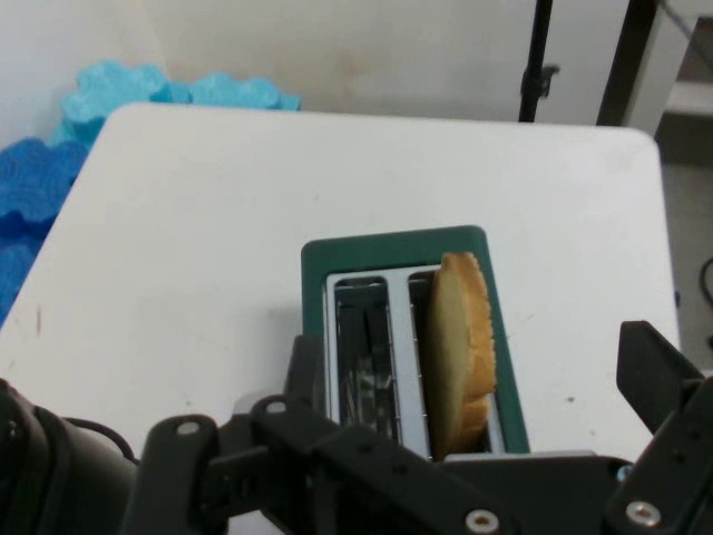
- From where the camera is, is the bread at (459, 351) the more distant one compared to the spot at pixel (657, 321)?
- No
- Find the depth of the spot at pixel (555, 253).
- 0.620 m
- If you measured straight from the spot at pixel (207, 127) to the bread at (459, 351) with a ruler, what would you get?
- 0.487 m
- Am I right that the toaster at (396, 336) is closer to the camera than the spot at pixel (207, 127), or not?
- Yes
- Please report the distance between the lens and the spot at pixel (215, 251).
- 0.654 m
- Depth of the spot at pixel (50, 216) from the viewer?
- 0.730 m
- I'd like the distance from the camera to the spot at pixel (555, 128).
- 0.704 m
